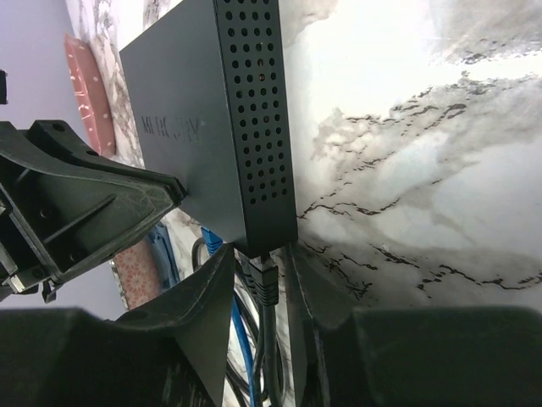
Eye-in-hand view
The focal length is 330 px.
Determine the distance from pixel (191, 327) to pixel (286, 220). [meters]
about 0.079 meters

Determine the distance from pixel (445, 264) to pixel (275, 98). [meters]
about 0.079 meters

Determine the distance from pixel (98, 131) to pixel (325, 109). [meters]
about 0.461 meters

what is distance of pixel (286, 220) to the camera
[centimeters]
about 14.0 centimeters

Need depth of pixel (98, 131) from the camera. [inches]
about 18.8 inches

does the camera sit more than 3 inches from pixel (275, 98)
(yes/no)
yes

